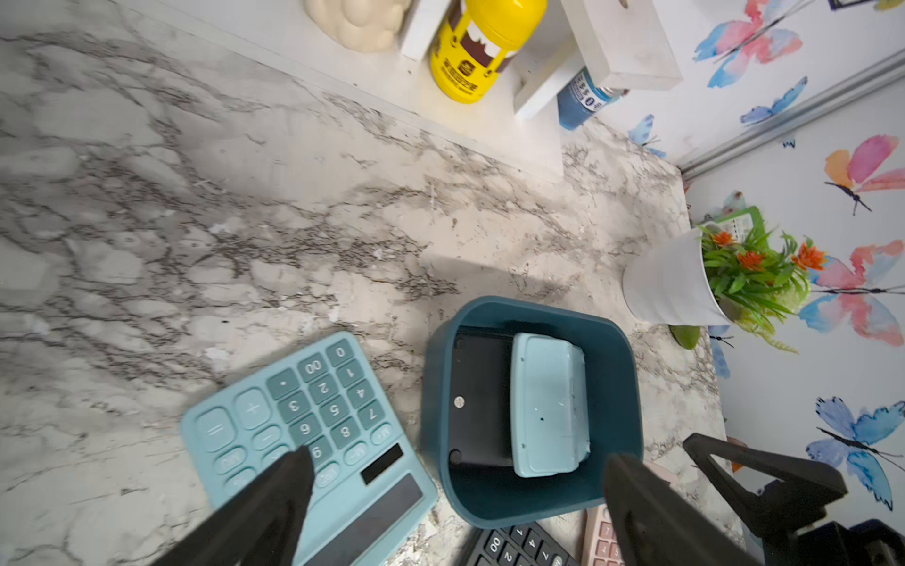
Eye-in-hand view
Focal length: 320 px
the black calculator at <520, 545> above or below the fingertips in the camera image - Below.
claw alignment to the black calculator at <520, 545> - Right 5.9 cm / down 24.3 cm.
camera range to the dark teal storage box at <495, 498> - 26.5 cm.
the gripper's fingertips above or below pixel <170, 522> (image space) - Above.
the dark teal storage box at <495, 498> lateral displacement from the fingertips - Right 3.2 cm.
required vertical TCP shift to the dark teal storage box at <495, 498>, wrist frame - Down 17.7 cm.
